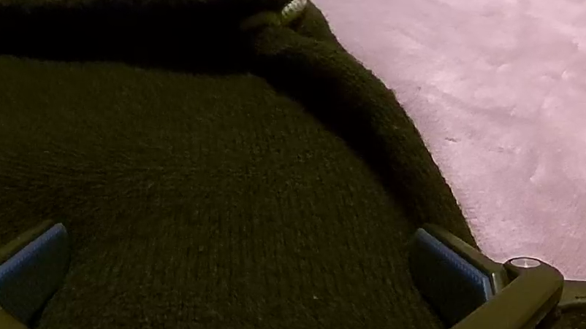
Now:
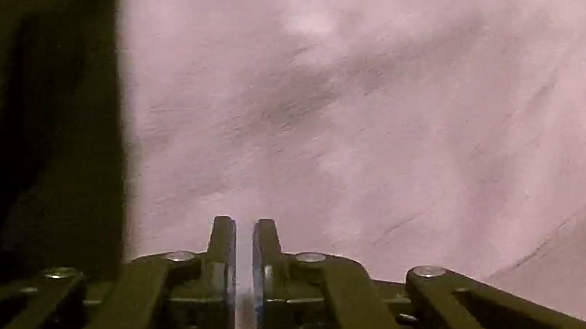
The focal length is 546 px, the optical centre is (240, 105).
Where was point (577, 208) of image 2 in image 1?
out of view
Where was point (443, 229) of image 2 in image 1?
out of view
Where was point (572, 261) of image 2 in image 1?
out of view
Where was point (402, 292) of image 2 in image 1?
on the gripper
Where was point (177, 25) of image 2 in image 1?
out of view
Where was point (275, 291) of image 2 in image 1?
on the gripper
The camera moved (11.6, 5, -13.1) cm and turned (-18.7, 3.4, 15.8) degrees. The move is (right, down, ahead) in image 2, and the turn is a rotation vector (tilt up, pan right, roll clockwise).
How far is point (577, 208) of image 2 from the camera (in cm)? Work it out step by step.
In image 1: out of view, so can't triangulate
Depth by eye ~ 16.5 cm
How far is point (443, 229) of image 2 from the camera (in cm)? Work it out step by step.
In image 1: out of view, so can't triangulate
Depth by eye ~ 16.8 cm
